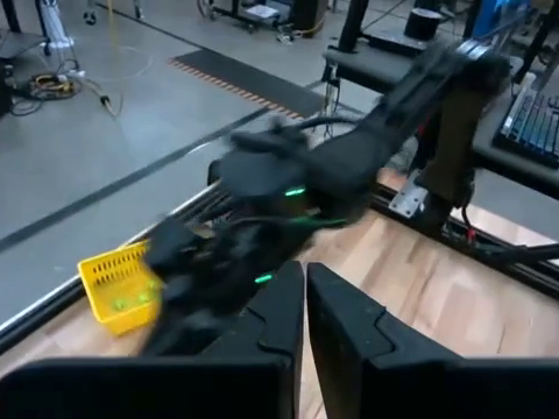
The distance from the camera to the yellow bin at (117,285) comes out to 56.2 cm.
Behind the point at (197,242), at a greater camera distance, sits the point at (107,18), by 382.0 cm.
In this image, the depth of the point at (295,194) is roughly 27.8 cm.
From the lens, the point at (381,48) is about 116.5 cm away.
